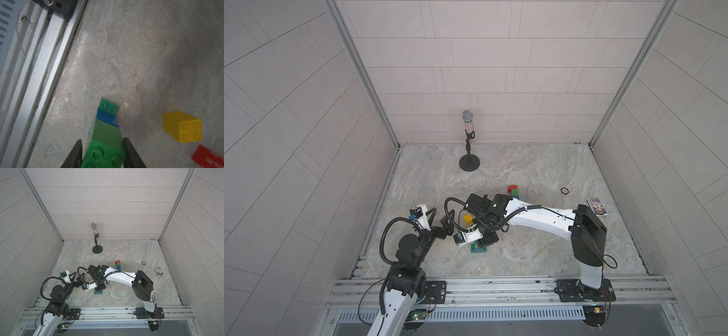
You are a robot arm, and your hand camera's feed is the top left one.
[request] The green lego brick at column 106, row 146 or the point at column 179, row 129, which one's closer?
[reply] The green lego brick at column 106, row 146.
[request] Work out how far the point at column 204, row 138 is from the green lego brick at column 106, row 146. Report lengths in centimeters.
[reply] 22.3 cm.
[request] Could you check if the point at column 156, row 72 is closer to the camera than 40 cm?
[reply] Yes.
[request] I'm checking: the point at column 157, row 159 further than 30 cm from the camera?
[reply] No.
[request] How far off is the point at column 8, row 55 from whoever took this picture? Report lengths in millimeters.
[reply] 150 mm.
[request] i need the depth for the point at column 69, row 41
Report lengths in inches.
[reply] 6.4 in.
